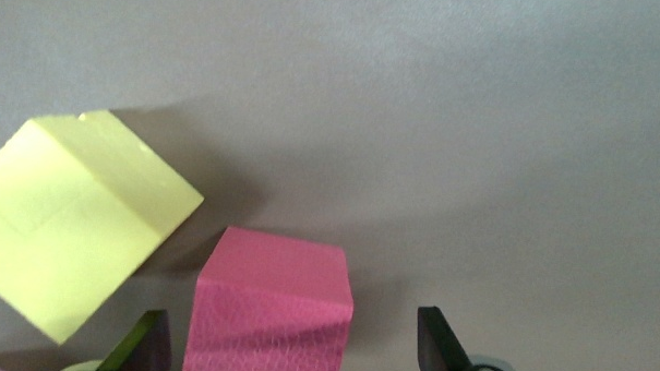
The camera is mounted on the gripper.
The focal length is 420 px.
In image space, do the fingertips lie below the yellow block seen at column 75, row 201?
Yes

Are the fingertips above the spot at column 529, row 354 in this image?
Yes

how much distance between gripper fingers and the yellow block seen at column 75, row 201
Approximately 90 mm

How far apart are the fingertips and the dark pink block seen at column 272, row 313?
Approximately 10 mm

